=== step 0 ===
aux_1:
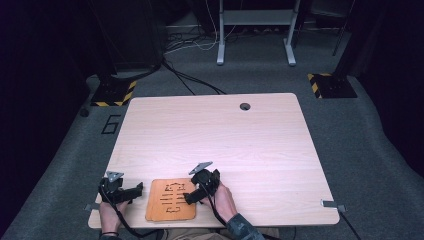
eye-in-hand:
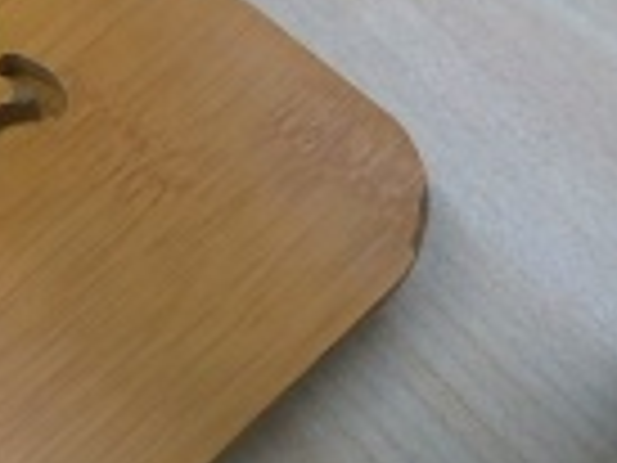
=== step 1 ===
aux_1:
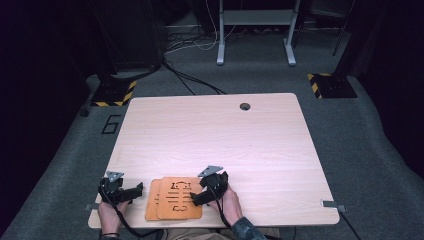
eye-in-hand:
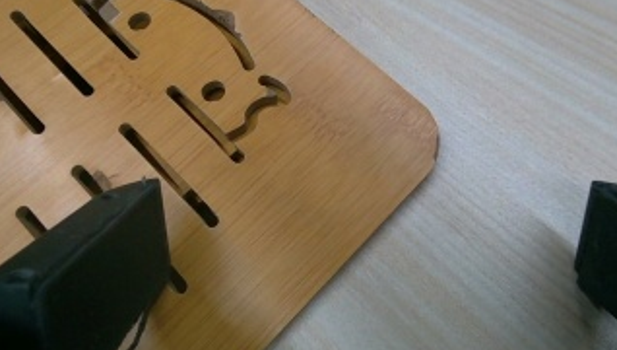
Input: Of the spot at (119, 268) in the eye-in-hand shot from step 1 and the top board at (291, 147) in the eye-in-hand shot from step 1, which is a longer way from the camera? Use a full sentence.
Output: Given the spot at (119, 268) in the eye-in-hand shot from step 1 and the top board at (291, 147) in the eye-in-hand shot from step 1, the farther one from the lens is the top board at (291, 147) in the eye-in-hand shot from step 1.
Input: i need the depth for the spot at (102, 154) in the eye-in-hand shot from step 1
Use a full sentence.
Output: The image puts the spot at (102, 154) in the eye-in-hand shot from step 1 at a depth of 0.096 meters.
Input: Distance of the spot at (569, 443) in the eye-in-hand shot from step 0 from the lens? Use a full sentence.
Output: The camera sees the spot at (569, 443) in the eye-in-hand shot from step 0 at a depth of 0.106 meters.
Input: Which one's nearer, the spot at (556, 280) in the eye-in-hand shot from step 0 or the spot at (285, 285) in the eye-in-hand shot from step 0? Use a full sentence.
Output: Comparing how far the spot at (556, 280) in the eye-in-hand shot from step 0 and the spot at (285, 285) in the eye-in-hand shot from step 0 are from the camera, the nearer is the spot at (285, 285) in the eye-in-hand shot from step 0.
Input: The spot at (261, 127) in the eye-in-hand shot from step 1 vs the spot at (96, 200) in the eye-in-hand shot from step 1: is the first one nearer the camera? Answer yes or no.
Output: no
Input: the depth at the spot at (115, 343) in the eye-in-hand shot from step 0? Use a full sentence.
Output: The camera is separated from the spot at (115, 343) in the eye-in-hand shot from step 0 by 0.088 meters.
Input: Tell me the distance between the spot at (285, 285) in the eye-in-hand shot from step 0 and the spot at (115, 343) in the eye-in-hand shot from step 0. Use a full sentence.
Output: The estimated distance from the spot at (115, 343) in the eye-in-hand shot from step 0 to the spot at (285, 285) in the eye-in-hand shot from step 0 is 0.017 meters.
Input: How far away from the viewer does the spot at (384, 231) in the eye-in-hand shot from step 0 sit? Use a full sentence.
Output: The spot at (384, 231) in the eye-in-hand shot from step 0 sits 0.095 meters from the camera.
